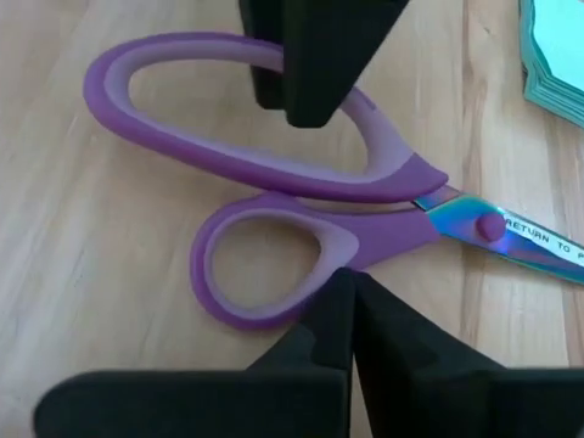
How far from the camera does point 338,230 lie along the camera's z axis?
0.109m

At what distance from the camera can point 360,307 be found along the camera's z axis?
0.084 metres

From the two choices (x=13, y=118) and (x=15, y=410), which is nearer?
(x=15, y=410)

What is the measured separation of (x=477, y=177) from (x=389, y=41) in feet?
0.216

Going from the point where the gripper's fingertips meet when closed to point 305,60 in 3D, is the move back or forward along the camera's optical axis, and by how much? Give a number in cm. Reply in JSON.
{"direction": "back", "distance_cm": 2.2}

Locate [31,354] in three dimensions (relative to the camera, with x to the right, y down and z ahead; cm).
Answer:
(-5.7, 3.0, 8.9)

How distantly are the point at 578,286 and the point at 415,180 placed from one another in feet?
0.306

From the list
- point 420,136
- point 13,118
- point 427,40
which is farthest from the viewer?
point 427,40

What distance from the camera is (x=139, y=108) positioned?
0.383 feet

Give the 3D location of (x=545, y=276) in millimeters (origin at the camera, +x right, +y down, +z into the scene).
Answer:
(96, 22, 142)

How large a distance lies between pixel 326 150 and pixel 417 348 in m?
0.082

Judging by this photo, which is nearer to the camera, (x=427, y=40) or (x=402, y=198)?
(x=402, y=198)

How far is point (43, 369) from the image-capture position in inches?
3.49

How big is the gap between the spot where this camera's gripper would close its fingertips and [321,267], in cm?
1.1

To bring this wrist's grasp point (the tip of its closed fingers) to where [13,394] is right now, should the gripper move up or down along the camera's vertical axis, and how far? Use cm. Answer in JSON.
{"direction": "down", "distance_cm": 1.7}

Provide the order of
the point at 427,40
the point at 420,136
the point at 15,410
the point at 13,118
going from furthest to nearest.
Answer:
the point at 427,40, the point at 420,136, the point at 13,118, the point at 15,410

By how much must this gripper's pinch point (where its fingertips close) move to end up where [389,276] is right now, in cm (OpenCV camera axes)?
(1.4, -0.2, 1.4)

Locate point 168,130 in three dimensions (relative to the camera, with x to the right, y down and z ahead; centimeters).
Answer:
(-2.8, -2.0, 9.0)

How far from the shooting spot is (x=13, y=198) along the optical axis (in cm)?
9.9

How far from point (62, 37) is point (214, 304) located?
0.293 feet

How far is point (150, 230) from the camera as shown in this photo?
4.16 inches

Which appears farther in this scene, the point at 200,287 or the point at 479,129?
the point at 479,129

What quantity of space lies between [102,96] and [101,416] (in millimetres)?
71

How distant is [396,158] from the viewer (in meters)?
0.109

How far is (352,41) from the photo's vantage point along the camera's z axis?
85 millimetres

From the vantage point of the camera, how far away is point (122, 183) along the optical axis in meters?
0.108

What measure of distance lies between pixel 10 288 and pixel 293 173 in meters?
0.070
